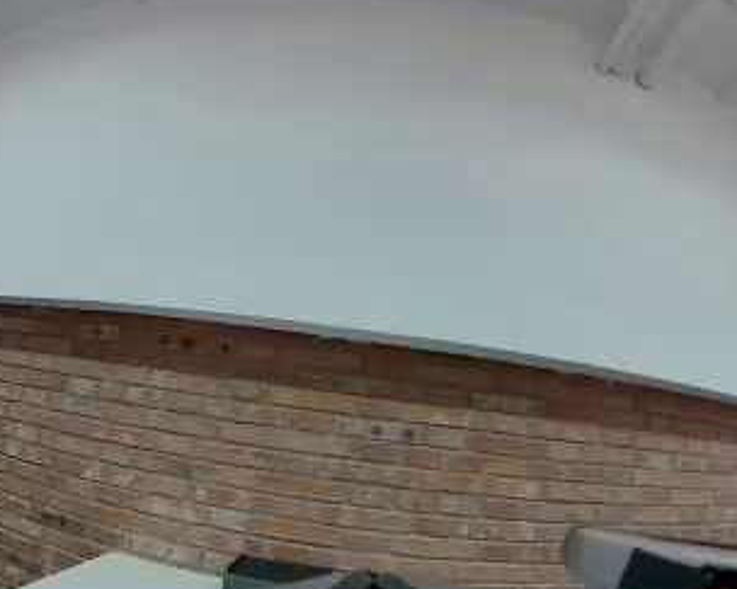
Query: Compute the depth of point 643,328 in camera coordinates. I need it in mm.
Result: I'd say 925 mm.
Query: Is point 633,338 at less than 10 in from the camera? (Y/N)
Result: N
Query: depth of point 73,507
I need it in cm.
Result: 78.1 cm from the camera.
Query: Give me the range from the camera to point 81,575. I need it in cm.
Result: That's 55.2 cm.
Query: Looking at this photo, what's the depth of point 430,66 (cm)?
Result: Depth: 129.4 cm.
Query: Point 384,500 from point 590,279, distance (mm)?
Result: It's about 846 mm.
